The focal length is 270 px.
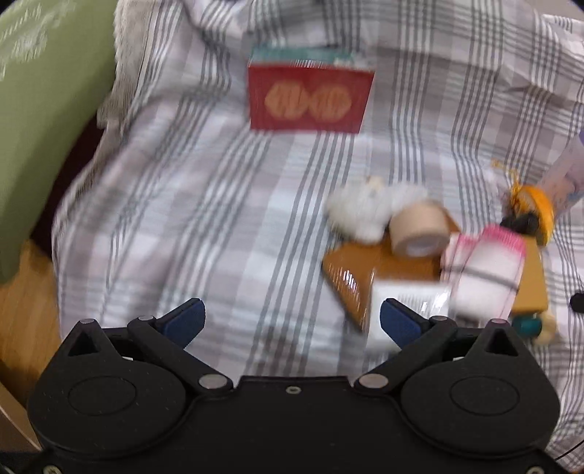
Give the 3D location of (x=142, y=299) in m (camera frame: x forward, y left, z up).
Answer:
(0.203, 0.131, -0.052)

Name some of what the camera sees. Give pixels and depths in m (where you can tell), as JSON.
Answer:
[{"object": "green cushion", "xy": [40, 120]}, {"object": "white plush toy", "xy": [359, 212], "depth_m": 0.218}, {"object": "brown leather pouch", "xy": [365, 270], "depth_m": 0.221}, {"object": "tan tape roll", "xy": [419, 228], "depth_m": 0.185}, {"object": "red box", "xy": [310, 97], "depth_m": 0.280}]

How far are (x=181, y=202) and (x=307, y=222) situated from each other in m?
0.13

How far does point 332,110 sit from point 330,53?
75 millimetres

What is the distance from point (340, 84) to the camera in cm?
26.6

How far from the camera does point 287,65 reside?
0.25m

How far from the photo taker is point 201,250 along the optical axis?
236mm

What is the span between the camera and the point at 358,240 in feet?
0.74

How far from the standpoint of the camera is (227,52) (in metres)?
0.29

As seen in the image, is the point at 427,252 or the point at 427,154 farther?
the point at 427,154

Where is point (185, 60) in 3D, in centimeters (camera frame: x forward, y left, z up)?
(25.9, 13.3, 21.4)

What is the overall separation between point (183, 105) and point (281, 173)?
0.15m

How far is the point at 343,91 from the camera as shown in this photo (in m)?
0.27

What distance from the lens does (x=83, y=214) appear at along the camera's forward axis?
0.21 m

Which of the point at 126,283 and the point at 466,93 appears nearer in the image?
the point at 126,283

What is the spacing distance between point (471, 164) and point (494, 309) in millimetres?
241

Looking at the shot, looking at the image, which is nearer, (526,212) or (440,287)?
(440,287)

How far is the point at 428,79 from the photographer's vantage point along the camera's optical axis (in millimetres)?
284
